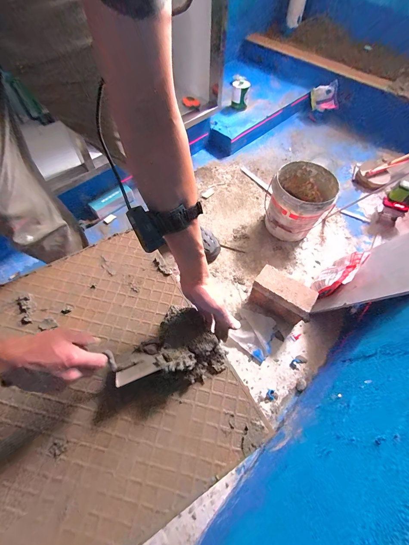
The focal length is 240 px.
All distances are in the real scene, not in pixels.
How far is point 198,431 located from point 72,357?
0.829 ft

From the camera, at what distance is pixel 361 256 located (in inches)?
32.17

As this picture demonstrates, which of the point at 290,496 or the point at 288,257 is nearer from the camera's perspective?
the point at 290,496

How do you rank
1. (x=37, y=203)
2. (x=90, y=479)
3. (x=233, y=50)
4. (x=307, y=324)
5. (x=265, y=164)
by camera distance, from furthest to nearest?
(x=233, y=50), (x=265, y=164), (x=307, y=324), (x=37, y=203), (x=90, y=479)

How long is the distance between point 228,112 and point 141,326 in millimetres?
1467

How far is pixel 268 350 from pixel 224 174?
939mm

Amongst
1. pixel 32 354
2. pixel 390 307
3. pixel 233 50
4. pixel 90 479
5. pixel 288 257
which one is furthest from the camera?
pixel 233 50

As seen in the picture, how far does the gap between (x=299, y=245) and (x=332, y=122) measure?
102.3 cm

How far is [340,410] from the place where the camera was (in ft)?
1.536

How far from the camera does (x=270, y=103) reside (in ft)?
4.918

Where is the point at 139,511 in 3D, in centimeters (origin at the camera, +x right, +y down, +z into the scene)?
(-10.1, 37.4, 37.6)

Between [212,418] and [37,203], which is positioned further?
[37,203]

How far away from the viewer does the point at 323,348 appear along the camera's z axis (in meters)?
0.816

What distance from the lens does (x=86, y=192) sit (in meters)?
1.035

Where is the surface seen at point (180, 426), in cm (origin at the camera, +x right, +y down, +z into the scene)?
(-4.4, 27.7, 43.1)

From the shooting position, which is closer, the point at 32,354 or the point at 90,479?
the point at 32,354

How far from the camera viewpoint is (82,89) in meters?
0.471

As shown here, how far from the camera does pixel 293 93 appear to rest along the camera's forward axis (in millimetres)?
1515

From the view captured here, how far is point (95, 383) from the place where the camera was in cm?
46.1

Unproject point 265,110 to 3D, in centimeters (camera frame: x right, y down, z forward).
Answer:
(35.7, -94.2, 139.8)

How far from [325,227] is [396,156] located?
67.3cm

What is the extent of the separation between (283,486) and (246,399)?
0.599ft

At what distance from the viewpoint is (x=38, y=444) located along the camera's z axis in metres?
0.415
